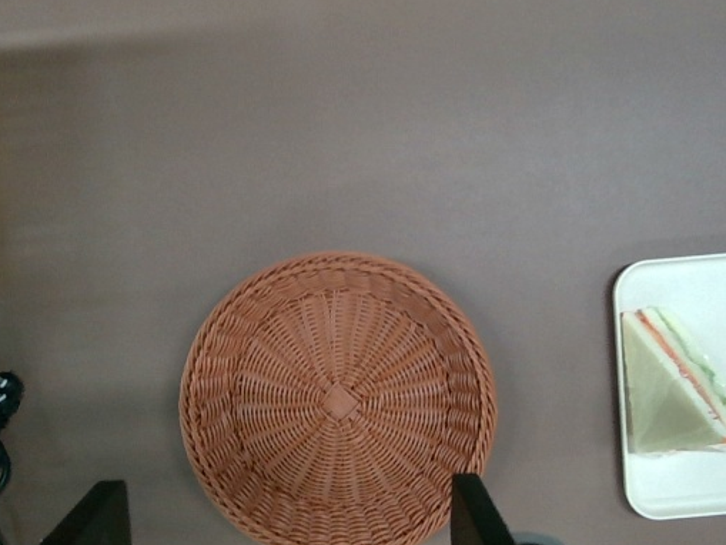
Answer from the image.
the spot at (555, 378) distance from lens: 55.7 centimetres
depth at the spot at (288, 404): 54.9 centimetres
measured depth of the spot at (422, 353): 54.4 centimetres
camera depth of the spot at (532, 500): 55.8 centimetres
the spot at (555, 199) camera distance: 55.5 centimetres
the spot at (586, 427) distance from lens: 55.7 centimetres
